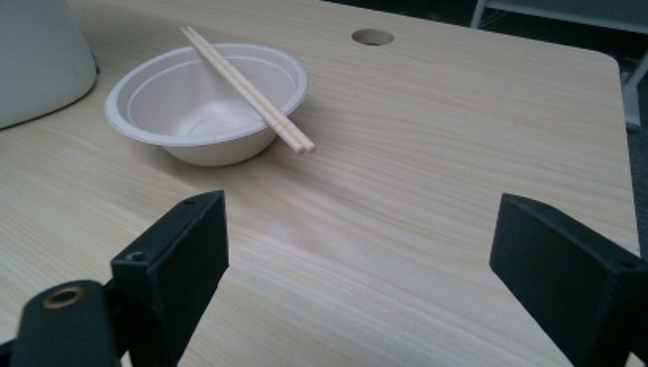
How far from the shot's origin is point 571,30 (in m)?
1.888

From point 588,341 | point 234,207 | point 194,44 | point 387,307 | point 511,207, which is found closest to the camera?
point 588,341

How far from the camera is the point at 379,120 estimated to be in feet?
0.928

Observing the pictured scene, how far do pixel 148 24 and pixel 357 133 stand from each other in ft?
1.110

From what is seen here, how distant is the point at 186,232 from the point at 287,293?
0.112m

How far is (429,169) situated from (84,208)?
22.8 cm

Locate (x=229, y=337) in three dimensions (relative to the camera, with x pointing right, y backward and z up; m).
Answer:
(-0.044, -0.159, -0.072)

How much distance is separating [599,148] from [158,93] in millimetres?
339

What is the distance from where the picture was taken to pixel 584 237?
0.071 metres

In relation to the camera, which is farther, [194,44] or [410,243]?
[194,44]

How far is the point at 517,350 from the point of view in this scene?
156mm

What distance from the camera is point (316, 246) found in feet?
0.642

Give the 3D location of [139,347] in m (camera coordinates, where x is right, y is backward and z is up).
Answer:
(-0.036, -0.067, -0.032)

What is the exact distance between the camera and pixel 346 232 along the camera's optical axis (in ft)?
0.663

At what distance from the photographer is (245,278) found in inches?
7.13

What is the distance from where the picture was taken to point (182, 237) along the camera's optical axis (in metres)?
0.072

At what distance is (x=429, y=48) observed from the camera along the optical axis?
38.3 centimetres

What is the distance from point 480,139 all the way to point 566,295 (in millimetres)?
214

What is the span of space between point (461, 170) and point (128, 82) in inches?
9.53

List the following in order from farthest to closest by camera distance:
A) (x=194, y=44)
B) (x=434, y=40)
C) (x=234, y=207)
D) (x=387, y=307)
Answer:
(x=434, y=40) → (x=194, y=44) → (x=234, y=207) → (x=387, y=307)

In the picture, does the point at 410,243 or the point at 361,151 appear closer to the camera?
the point at 410,243

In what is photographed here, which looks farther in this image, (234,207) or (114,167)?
(114,167)

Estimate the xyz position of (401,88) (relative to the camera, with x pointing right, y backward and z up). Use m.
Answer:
(0.072, -0.318, 0.088)
